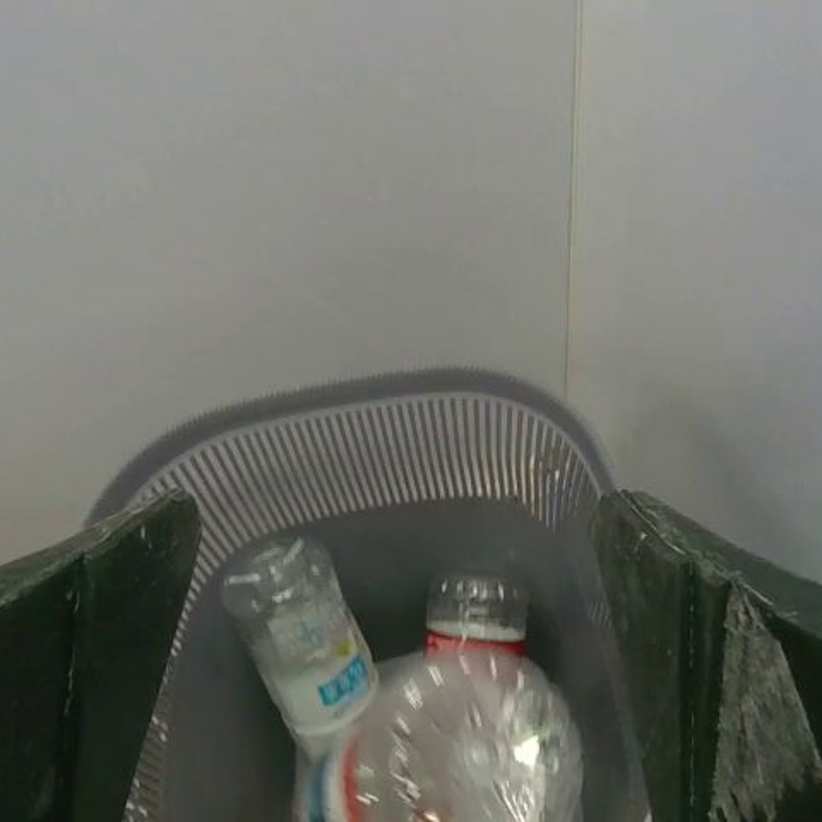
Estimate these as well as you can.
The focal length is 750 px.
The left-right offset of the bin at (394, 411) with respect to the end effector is 1.1 centimeters to the left.
